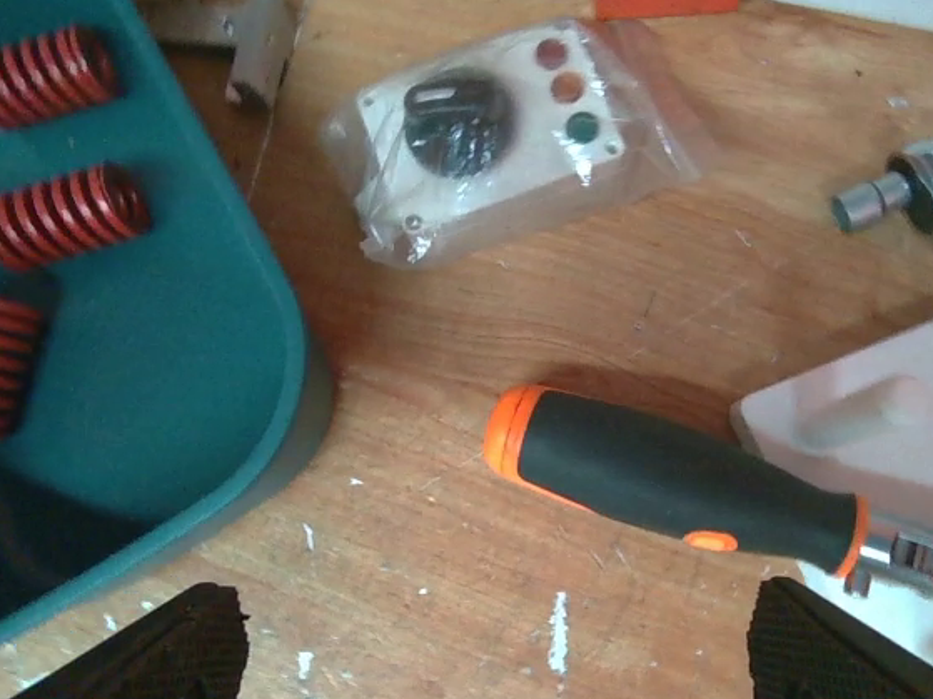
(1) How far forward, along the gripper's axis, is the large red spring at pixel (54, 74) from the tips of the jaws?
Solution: The large red spring at pixel (54, 74): 8.3 inches.
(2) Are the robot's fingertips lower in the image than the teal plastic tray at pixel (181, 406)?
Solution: Yes.
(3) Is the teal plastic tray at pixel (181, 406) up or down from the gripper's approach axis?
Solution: It's down.
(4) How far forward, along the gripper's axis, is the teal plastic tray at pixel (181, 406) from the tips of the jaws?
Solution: The teal plastic tray: 5.7 inches.
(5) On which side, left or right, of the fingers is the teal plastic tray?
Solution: Should be left.
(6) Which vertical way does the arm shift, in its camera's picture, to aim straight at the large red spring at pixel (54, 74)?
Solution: The gripper should go up.
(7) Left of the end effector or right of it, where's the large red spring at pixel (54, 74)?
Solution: Left, no doubt.
